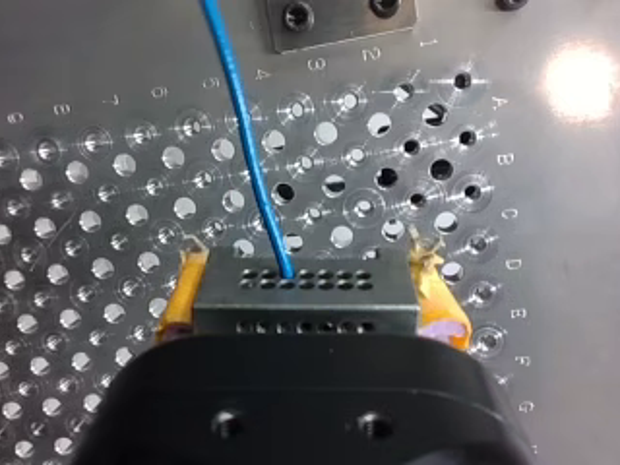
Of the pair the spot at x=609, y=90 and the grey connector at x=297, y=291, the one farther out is the spot at x=609, y=90.
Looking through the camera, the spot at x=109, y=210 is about 0.235 metres away.
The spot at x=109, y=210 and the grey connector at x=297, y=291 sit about 0.145 metres from each other.
